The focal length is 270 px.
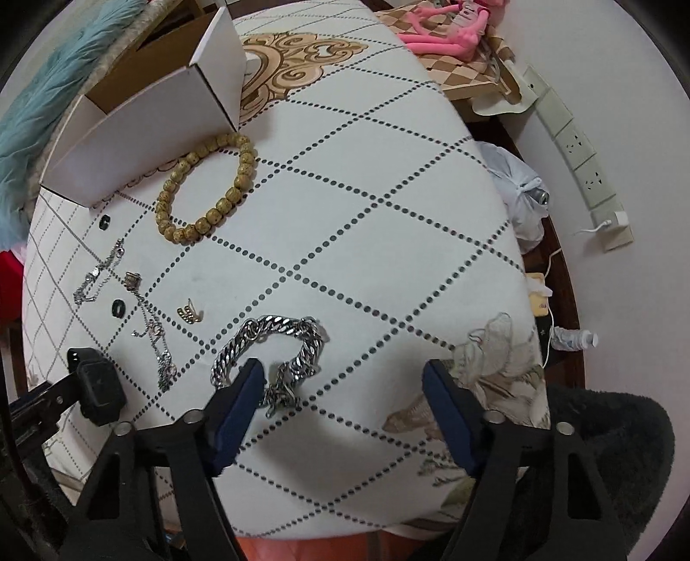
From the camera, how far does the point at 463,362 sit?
123mm

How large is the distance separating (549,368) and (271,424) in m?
0.669

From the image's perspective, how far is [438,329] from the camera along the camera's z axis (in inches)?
4.96

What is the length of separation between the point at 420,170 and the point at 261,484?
20.4cm

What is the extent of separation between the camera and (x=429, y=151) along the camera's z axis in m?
0.140

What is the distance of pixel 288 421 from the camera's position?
0.124 m

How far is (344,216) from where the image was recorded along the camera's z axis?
0.137 m

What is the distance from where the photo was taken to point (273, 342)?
0.427 ft

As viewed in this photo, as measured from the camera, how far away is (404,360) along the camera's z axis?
125 mm

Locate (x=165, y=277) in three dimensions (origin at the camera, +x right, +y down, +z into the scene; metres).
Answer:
(-0.111, -0.010, 0.139)

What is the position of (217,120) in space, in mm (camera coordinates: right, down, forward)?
(-81, -112, 132)

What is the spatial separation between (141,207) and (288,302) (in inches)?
5.58

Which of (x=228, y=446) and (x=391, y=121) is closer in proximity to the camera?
(x=228, y=446)

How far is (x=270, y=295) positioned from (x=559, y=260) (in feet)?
2.186

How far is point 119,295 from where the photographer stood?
0.461 feet

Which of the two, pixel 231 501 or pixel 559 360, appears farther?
pixel 559 360

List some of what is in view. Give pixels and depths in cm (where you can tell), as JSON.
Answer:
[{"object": "gold earring", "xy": [189, 311], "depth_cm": 13.5}, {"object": "open white box", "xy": [146, 112]}, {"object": "thick silver chain bracelet", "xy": [268, 345]}, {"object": "wooden bead bracelet", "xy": [207, 190]}, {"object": "tablecloth", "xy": [388, 194], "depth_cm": 13.7}, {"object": "white bag", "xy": [517, 190], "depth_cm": 40.0}]

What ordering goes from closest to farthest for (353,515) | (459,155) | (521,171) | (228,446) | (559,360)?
(228,446)
(353,515)
(459,155)
(521,171)
(559,360)
